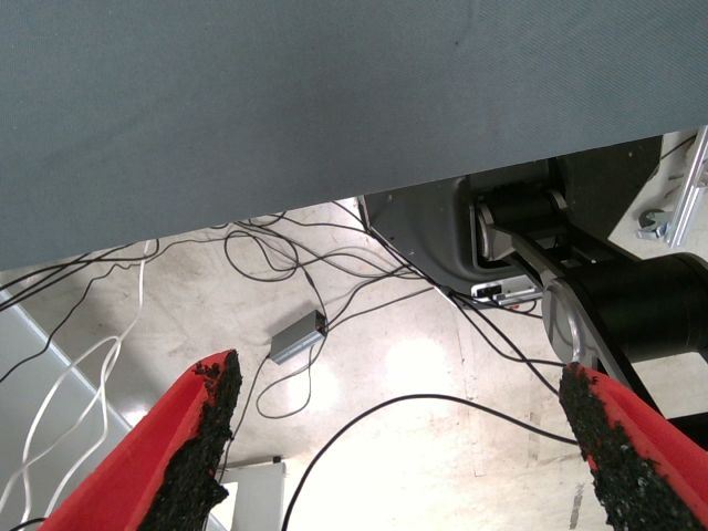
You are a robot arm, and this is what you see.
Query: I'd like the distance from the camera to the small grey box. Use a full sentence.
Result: Along the camera's viewing axis, the small grey box is 1.5m out.
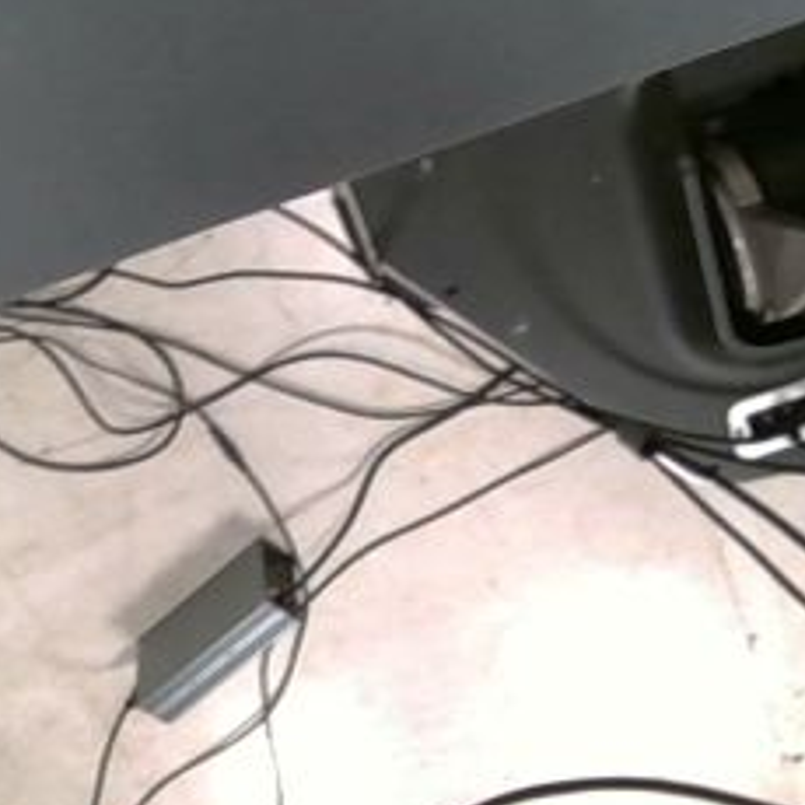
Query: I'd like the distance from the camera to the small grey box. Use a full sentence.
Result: Along the camera's viewing axis, the small grey box is 1.5m out.
